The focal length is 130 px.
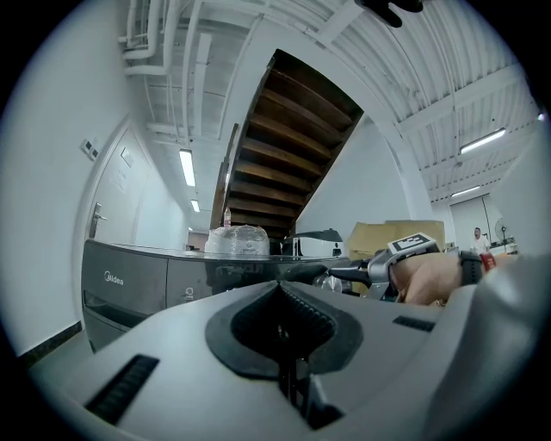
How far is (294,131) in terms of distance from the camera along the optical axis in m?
1.332

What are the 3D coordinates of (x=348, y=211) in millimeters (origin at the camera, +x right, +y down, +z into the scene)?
(891, -94, 1495)

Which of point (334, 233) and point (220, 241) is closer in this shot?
point (220, 241)

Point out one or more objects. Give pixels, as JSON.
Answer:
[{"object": "machine", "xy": [128, 284]}]

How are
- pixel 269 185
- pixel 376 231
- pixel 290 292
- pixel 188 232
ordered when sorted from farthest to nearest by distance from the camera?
pixel 188 232, pixel 269 185, pixel 376 231, pixel 290 292

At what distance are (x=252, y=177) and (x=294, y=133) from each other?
0.751 m

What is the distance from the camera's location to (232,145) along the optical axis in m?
1.591

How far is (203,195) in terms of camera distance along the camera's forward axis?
3.638 metres

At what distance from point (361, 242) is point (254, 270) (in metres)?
0.769

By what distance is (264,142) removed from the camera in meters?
1.392

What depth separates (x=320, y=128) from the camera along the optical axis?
51.54 inches

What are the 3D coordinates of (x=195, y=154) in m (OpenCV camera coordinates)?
(-1.509, -1.206, 2.052)

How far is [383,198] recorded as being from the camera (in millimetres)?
1123

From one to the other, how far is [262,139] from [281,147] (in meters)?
0.266

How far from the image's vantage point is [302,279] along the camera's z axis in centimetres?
21.3

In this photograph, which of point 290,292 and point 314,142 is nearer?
point 290,292

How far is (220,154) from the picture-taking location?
192.1cm

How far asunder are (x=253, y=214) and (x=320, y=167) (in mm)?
1269
